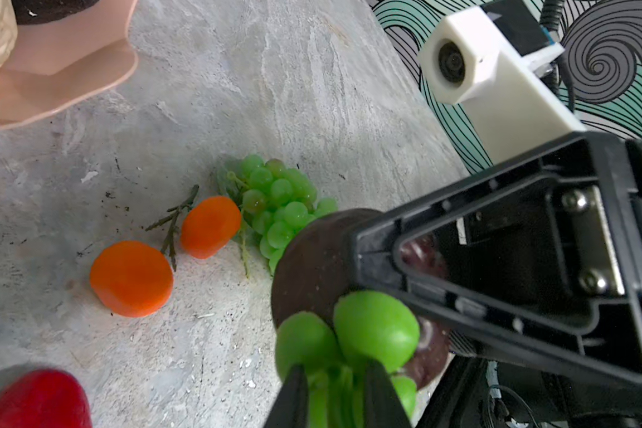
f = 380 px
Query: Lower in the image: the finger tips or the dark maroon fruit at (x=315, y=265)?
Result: The finger tips
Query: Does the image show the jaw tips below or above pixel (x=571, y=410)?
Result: Above
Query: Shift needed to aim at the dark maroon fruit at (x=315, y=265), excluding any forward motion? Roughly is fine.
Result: Left 0 centimeters and up 1 centimeter
